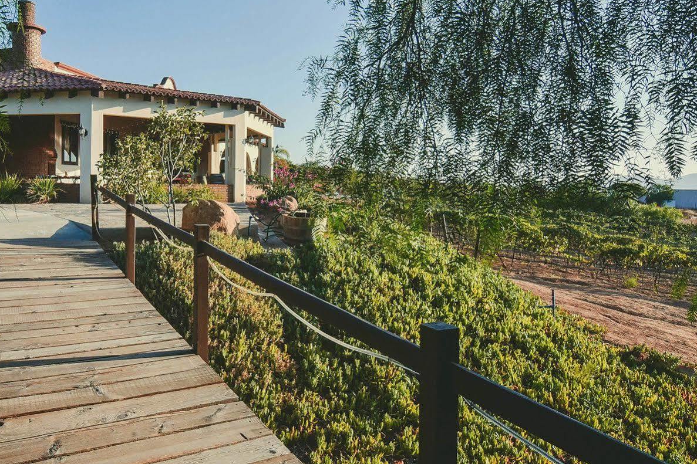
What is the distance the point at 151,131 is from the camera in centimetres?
987

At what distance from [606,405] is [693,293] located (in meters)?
11.7

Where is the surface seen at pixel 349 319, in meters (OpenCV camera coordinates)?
(-0.01, 0.34, 2.07)

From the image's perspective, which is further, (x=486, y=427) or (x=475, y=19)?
(x=486, y=427)

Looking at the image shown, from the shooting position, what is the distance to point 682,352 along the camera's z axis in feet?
30.8

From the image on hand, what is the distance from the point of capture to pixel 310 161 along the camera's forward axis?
2581mm

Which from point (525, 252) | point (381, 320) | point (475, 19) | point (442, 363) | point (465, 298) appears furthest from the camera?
point (525, 252)

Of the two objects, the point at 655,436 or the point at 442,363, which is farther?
the point at 655,436

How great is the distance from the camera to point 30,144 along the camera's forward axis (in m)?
14.7

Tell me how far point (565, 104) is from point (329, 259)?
5.98 meters

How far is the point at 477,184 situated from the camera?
87.9 inches

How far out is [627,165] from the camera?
6.33 feet

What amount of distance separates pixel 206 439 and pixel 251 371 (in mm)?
2467

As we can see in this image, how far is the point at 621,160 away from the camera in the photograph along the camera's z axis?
193 cm

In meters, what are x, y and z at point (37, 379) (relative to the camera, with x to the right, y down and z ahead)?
(-2.01, 0.97, 3.03)

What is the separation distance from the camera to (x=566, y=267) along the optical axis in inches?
690

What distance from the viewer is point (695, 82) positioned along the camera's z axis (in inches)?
69.8

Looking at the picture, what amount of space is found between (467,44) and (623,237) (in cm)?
1627

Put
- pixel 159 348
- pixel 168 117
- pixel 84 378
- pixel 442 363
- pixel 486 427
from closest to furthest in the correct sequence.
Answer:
pixel 442 363
pixel 84 378
pixel 159 348
pixel 486 427
pixel 168 117

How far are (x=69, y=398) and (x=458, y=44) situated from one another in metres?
2.88

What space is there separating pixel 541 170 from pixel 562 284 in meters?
13.4

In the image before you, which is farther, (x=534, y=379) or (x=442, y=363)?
(x=534, y=379)

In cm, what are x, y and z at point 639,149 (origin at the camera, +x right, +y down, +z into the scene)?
(95, -28, 193)
